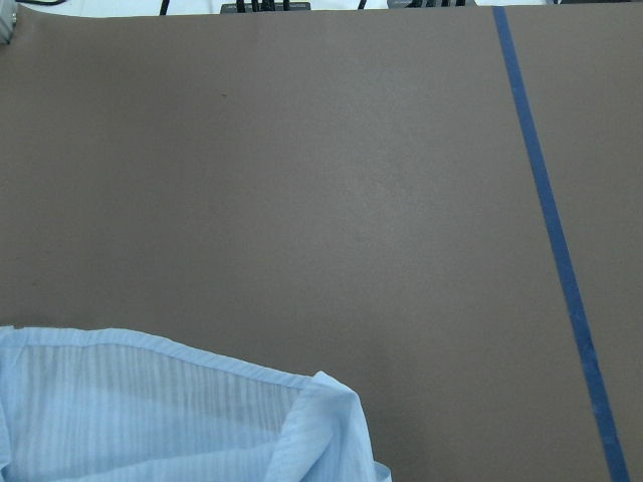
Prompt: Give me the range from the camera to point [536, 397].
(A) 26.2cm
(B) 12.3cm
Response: A

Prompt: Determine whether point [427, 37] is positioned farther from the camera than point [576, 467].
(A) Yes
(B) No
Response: A

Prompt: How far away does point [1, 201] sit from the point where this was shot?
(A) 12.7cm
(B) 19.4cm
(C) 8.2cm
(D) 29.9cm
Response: D

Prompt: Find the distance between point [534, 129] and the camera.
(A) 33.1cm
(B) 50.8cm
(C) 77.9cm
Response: A

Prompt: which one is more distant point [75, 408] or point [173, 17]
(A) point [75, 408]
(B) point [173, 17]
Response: B

